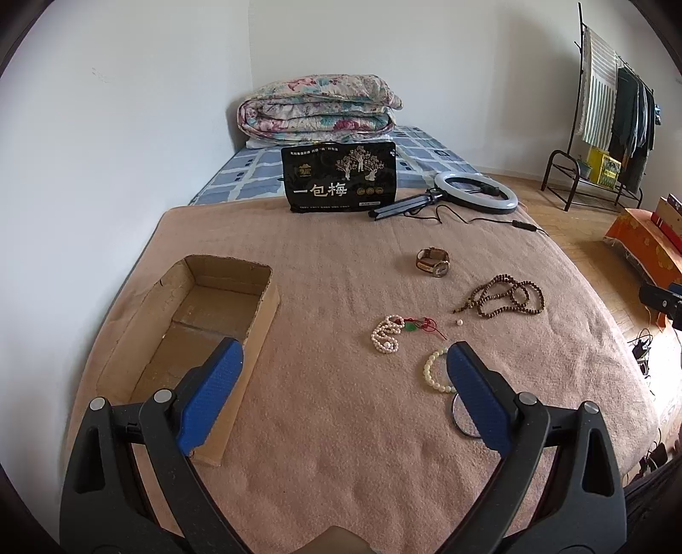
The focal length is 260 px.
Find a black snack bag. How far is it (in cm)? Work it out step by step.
Position in the image: (339, 177)
Opposite edges: (282, 178), (397, 175)
Size in the image = √((397 - 282)² + (178 - 175)²) = 115 px
Real size ≈ 24.1 cm
Distance = focal length × real size / size in the image = 260 × 24.1 / 115 = 54.5 cm
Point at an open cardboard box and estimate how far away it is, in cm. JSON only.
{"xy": [188, 328], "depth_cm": 32.4}
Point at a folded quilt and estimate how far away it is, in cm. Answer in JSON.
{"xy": [318, 109], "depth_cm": 101.1}
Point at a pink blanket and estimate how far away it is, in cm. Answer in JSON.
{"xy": [333, 426], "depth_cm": 24.2}
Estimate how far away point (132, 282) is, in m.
0.400
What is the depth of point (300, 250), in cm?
46.8
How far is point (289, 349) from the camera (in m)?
0.315
